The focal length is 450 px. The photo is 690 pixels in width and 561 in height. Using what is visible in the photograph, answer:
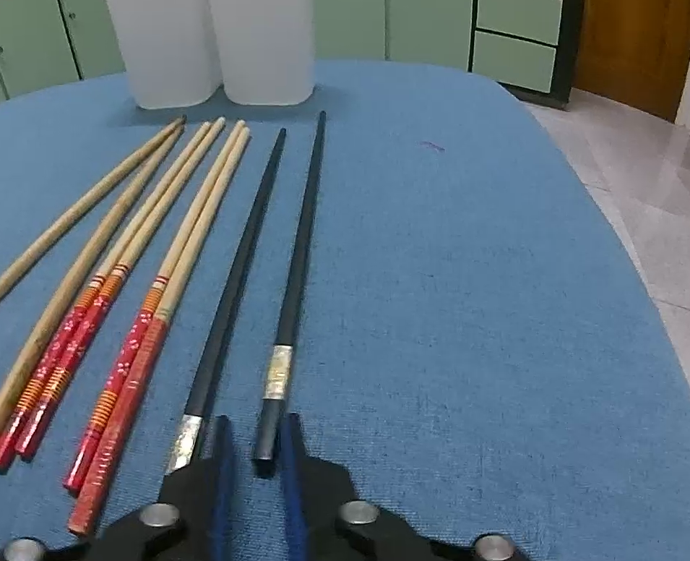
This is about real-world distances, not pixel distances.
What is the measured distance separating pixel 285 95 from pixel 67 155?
16.1 centimetres

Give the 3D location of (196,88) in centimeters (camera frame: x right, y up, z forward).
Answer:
(-10.5, 14.6, 29.7)

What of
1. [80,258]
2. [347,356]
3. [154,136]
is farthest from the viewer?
[154,136]

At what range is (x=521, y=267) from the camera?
18.2 centimetres

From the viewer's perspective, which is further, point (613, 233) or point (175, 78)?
point (175, 78)

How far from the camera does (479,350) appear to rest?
0.149 m

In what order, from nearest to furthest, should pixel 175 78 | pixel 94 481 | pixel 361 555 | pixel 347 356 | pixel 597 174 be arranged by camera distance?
1. pixel 361 555
2. pixel 94 481
3. pixel 347 356
4. pixel 175 78
5. pixel 597 174

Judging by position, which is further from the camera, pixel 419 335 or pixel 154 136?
pixel 154 136

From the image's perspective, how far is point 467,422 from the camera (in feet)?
0.421

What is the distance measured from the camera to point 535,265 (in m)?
0.183

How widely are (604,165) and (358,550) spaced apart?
172.2 centimetres

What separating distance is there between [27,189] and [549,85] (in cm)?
202.1

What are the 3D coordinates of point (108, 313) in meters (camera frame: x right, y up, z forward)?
(-0.090, -0.012, 0.153)

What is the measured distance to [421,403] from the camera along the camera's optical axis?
0.133 meters

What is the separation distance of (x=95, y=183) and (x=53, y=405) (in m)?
0.154

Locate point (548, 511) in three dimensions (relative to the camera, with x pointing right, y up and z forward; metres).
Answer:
(0.063, -0.064, 0.107)

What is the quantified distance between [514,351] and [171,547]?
0.415ft

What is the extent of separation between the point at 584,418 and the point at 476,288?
6.6 cm

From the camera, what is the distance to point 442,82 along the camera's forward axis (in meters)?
0.358

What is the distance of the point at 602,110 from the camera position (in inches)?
74.11

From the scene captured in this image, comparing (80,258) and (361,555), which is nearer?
(361,555)

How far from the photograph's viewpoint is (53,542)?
88mm

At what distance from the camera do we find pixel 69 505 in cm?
9.7
